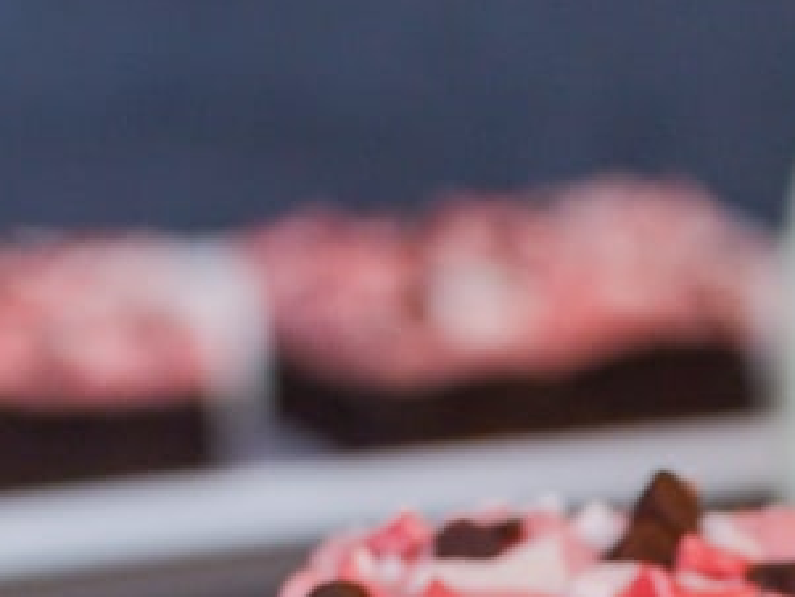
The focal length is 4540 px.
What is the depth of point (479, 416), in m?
0.57
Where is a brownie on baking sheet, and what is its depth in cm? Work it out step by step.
Position in the image: (516, 315)
Edges: (278, 331), (769, 294)
Size in pixels = √((769 − 278)² + (331 − 294)²) = 492 px
Physical size ≈ 6.3 cm
Depth = focal length × physical size / size in pixels = 4540 × 6.3 / 492 = 58.1 cm
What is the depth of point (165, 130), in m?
0.72
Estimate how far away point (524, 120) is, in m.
0.73
